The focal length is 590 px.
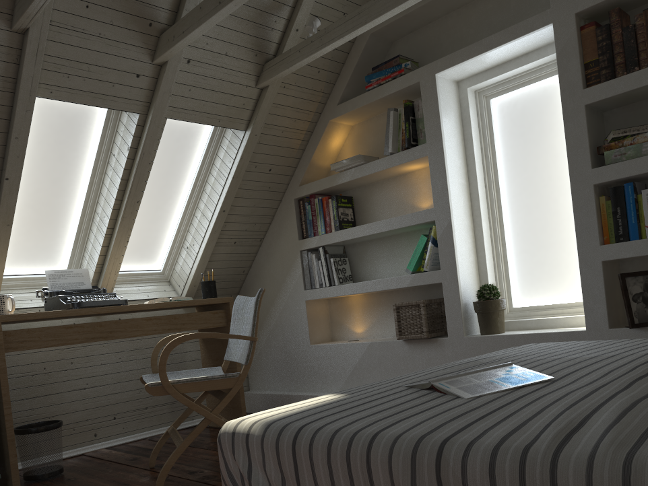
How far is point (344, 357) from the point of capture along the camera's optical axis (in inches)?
139

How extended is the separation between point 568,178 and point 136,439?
9.27 ft

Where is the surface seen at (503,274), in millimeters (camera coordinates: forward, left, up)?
(3121, -942, -166)

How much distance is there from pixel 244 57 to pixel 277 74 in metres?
0.18

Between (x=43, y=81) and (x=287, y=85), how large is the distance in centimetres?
127

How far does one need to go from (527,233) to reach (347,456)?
2405 millimetres

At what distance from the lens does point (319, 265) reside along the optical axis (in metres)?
3.69

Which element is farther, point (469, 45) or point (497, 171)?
point (497, 171)

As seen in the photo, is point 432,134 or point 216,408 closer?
point 216,408

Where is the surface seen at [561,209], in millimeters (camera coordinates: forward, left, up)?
(2984, -1175, 161)

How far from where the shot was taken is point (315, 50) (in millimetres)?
2928

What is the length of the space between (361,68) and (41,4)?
5.80ft

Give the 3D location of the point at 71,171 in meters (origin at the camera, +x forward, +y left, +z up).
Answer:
(3.19, 1.34, 0.37)

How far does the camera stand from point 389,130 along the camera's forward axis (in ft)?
10.7

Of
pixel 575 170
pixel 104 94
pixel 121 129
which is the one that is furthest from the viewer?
pixel 121 129

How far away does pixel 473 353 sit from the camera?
2.90 meters

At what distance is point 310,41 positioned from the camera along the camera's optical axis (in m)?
2.95

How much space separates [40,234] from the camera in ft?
10.8

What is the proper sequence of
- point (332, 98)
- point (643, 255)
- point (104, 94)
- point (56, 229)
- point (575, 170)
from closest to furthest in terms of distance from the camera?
point (643, 255) < point (575, 170) < point (104, 94) < point (56, 229) < point (332, 98)

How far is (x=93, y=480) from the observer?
2.61 metres

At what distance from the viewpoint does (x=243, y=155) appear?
11.3ft

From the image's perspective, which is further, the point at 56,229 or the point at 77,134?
the point at 56,229

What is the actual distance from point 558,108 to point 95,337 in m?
2.57
